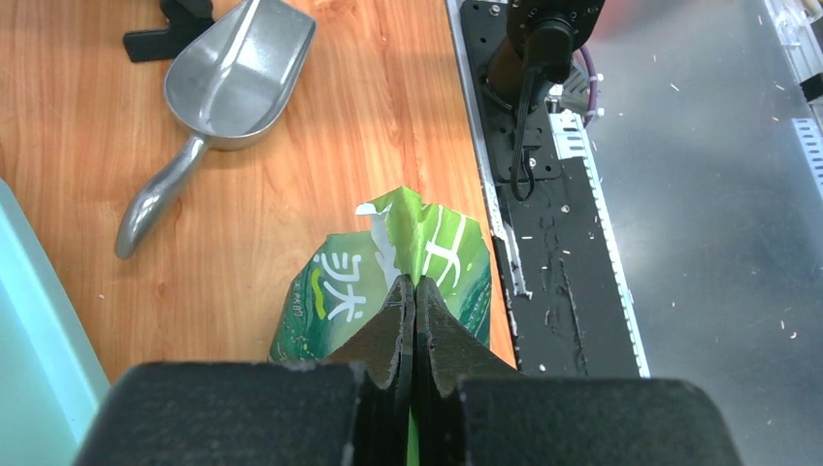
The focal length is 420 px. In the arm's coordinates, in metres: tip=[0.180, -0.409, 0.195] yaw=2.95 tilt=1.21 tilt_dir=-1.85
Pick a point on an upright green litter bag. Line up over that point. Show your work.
Upright green litter bag: pixel (335, 301)
Where the gripper would land: (358, 331)
Offset right in the image ≈ -0.026 m
Offset up in the image ≈ -0.002 m
Image right, in the arm's axes = (cos(yaw), sin(yaw)) = (cos(2.95), sin(2.95)) = (-0.982, 0.190)
Image up, in the arm's axes = (-sin(yaw), cos(yaw)) = (-0.190, -0.982)
Move = offset right · image right + offset up · image up = -0.026 · (-0.982, 0.190) + (-0.002) · (-0.190, -0.982) = (0.026, -0.003) m
New position = tip + move = (0.180, -0.409) + (0.026, -0.003) = (0.206, -0.412) m
Length of the move = √(0.026² + (-0.003)²) = 0.026 m
Lined up to begin with (within 0.02 m)? 0.026 ≥ 0.02, so no
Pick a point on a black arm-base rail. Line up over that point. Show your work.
Black arm-base rail: pixel (543, 243)
Where the gripper would land: (358, 331)
Offset right in the image ≈ 0.166 m
Offset up in the image ≈ 0.084 m
Image right, in the arm's axes = (cos(yaw), sin(yaw)) = (cos(2.95), sin(2.95)) = (-0.982, 0.190)
Image up, in the arm's axes = (-sin(yaw), cos(yaw)) = (-0.190, -0.982)
Move = offset right · image right + offset up · image up = 0.166 · (-0.982, 0.190) + 0.084 · (-0.190, -0.982) = (-0.179, -0.051) m
New position = tip + move = (0.180, -0.409) + (-0.179, -0.051) = (0.001, -0.460) m
Length of the move = √((-0.179)² + (-0.051)²) = 0.186 m
Lined up to begin with (within 0.02 m)? 0.186 ≥ 0.02, so no
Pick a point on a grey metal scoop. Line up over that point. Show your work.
Grey metal scoop: pixel (238, 73)
Where the gripper would land: (358, 331)
Offset right in the image ≈ -0.108 m
Offset up in the image ≈ 0.194 m
Image right, in the arm's axes = (cos(yaw), sin(yaw)) = (cos(2.95), sin(2.95)) = (-0.982, 0.190)
Image up, in the arm's axes = (-sin(yaw), cos(yaw)) = (-0.190, -0.982)
Move = offset right · image right + offset up · image up = -0.108 · (-0.982, 0.190) + 0.194 · (-0.190, -0.982) = (0.069, -0.211) m
New position = tip + move = (0.180, -0.409) + (0.069, -0.211) = (0.249, -0.620) m
Length of the move = √(0.069² + (-0.211)²) = 0.222 m
Lined up to begin with (within 0.02 m)? 0.222 ≥ 0.02, so no
